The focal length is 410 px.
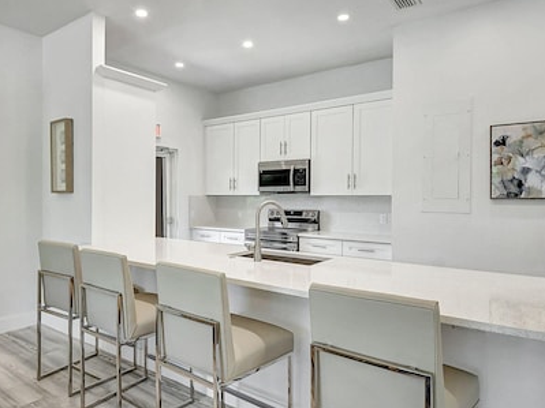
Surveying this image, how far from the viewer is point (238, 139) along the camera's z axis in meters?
5.73

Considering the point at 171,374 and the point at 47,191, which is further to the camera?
the point at 47,191

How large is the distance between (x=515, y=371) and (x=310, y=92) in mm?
4401

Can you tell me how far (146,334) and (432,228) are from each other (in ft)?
8.77

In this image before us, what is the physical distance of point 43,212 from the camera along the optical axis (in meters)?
3.96

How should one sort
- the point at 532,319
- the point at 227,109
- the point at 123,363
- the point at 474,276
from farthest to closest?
the point at 227,109 → the point at 123,363 → the point at 474,276 → the point at 532,319

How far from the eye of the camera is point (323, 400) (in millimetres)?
1574

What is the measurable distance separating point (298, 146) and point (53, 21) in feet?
9.95

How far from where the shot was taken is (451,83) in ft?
12.3

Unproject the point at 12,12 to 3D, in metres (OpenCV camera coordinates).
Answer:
(-2.30, -1.69, 3.38)

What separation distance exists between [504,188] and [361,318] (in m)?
2.66

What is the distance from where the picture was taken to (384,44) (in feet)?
14.6

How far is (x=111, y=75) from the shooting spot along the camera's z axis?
3.57 m

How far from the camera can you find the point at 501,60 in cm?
356

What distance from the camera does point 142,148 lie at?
3974 millimetres

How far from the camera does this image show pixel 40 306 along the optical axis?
2793 millimetres

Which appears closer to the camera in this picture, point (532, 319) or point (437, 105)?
point (532, 319)

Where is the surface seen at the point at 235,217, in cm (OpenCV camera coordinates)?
(-58, 20, 616)

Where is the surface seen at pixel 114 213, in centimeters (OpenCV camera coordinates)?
(-149, 9, 370)

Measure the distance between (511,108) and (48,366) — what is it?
421 centimetres

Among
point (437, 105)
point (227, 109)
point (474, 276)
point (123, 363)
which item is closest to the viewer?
point (474, 276)

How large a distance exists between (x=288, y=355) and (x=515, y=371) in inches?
38.1

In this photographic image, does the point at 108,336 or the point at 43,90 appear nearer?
the point at 108,336
